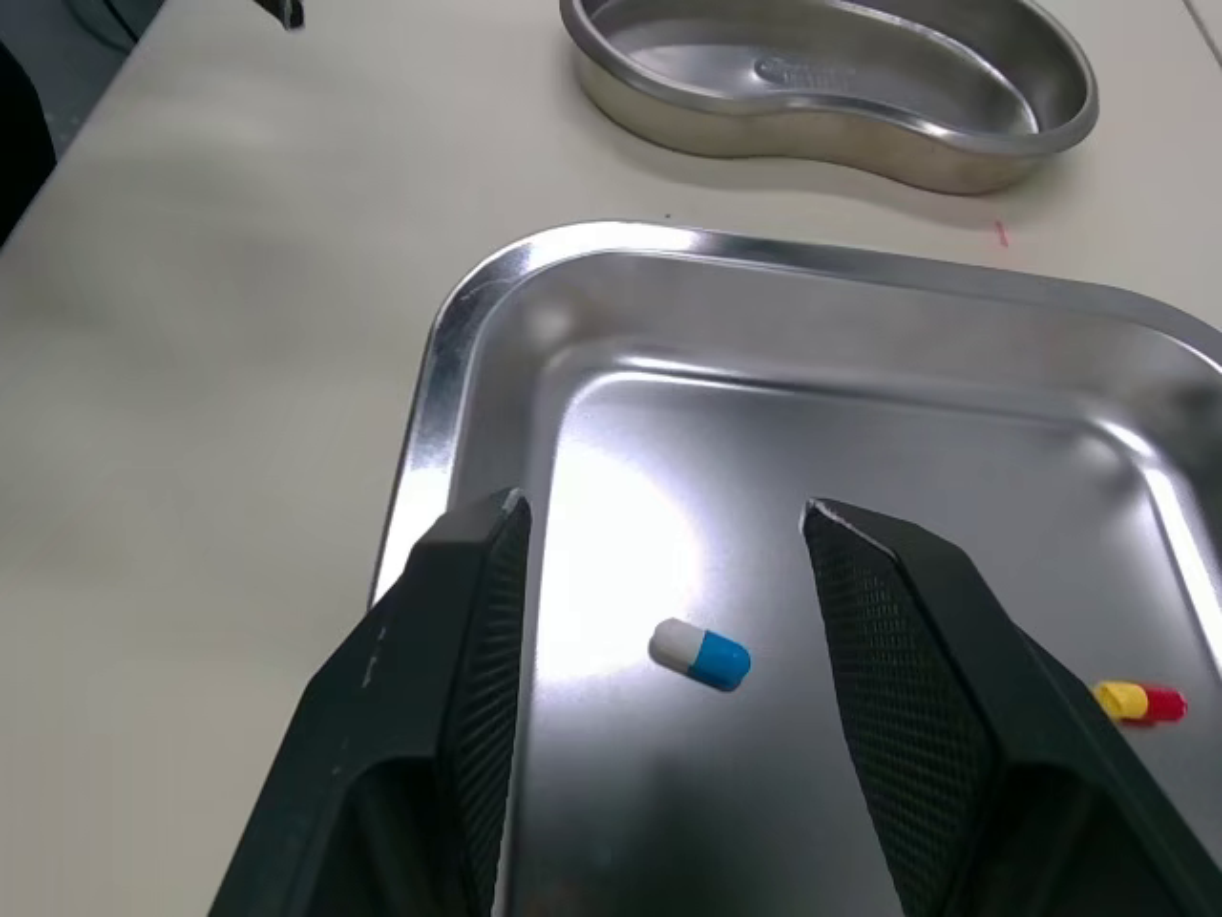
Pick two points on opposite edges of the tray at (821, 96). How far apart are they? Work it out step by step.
Physical span ≈ 16.8 cm
Edge pixels: (590, 96), (1096, 96)
Apparent span = 1096 - 590 = 506 px
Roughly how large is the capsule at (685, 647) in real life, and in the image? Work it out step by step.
Physical span ≈ 2.1 cm
Edge pixels: (653, 634), (745, 672)
Apparent span = √((745 - 653)² + (672 - 634)²) = 100 px
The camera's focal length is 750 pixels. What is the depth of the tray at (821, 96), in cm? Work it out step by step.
Distance from the camera = focal length × physical span / apparent span = 750 × 16.8 / 506 = 24.9 cm
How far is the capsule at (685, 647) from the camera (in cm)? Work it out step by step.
Distance from the camera = focal length × physical span / apparent span = 750 × 2.1 / 100 = 15.8 cm
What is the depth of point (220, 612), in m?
0.152
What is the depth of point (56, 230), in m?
0.194
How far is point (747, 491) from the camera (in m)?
0.188
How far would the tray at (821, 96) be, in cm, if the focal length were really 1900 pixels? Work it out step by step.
Distance from the camera = focal length × physical span / apparent span = 1900 × 16.8 / 506 = 63.1 cm
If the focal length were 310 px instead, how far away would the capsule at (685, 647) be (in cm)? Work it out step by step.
Distance from the camera = focal length × physical span / apparent span = 310 × 2.1 / 100 = 6.5 cm
